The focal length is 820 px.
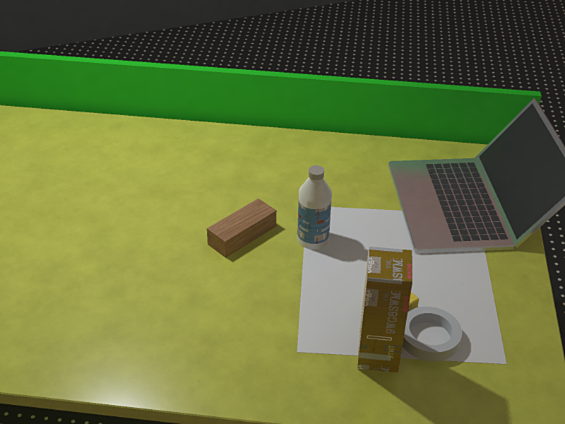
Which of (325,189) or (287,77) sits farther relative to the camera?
(287,77)

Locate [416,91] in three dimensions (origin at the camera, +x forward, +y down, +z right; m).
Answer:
(1.872, -0.276, 0.307)

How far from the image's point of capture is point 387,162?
6.108 feet

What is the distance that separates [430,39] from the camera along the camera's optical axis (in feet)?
12.62

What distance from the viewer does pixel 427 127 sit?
1.93m

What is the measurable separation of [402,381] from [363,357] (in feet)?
0.25

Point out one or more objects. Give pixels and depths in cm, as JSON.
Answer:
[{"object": "bottle", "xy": [314, 210], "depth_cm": 156.3}]

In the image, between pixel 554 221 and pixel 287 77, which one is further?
pixel 554 221

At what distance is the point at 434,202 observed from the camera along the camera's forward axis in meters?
1.73

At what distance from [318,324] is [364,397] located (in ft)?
0.58

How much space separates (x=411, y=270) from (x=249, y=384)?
336 millimetres

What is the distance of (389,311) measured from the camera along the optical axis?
1.29 metres

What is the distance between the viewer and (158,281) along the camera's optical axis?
1549mm

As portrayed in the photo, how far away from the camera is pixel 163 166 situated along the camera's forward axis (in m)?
1.84

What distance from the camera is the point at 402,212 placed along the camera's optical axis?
1.72m

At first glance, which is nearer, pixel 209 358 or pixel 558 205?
pixel 209 358

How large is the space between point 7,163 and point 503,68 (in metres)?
2.47

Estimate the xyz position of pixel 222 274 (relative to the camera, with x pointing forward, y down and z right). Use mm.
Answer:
(1567, 120, -116)
